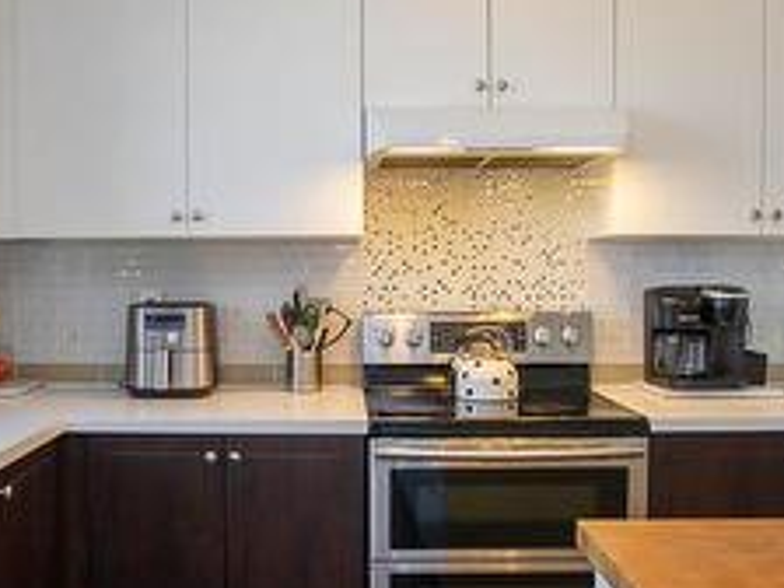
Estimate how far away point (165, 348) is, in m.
2.727
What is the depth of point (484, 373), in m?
2.588
